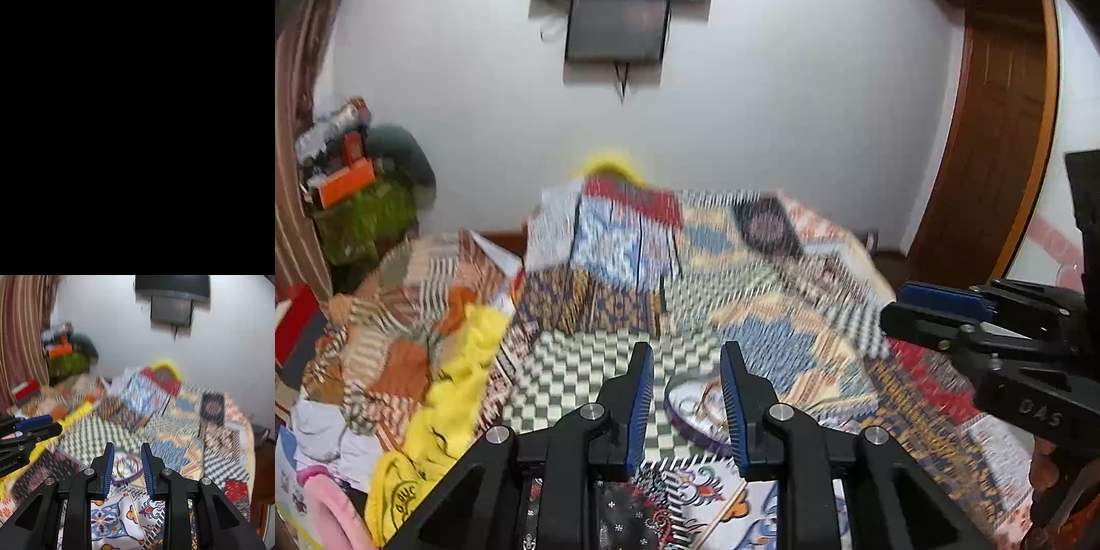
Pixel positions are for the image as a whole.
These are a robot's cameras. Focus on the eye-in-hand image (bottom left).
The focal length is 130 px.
distance camera the jewelry near (127, 466)
Answer: ~0.308 meters
Depth-wise, the spot at (24, 477) or the spot at (171, 333): which comes first?
Answer: The spot at (24, 477)
please estimate depth for the spot at (83, 423)
Answer: ~0.440 meters
Could you estimate how far the spot at (72, 360) is from the camera?
Answer: ~1.352 meters
how far away is the spot at (98, 399) from the camera in this shot
Answer: ~0.938 meters
For the spot at (126, 494) and the spot at (96, 420), which is farther from the camera?
Answer: The spot at (96, 420)
Give an estimate of the distance between the jewelry near (127, 466) and the spot at (96, 420).
Answer: ~0.233 meters
